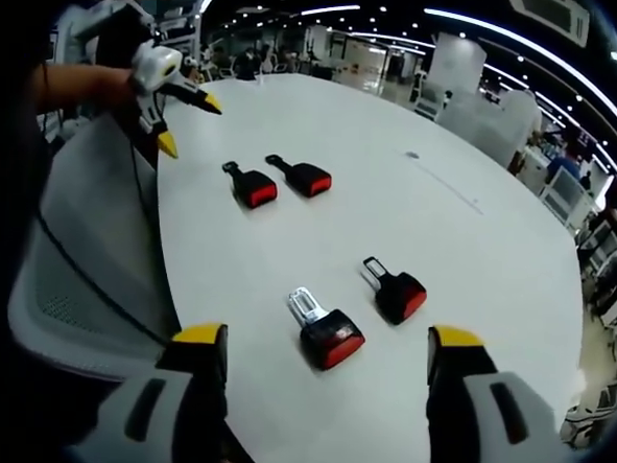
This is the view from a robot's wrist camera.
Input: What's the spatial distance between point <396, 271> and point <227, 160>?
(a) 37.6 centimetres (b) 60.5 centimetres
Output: a
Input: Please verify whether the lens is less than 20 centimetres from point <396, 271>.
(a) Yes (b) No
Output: b
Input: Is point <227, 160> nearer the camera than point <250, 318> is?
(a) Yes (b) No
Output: b
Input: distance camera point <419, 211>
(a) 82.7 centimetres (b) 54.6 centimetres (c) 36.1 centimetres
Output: c
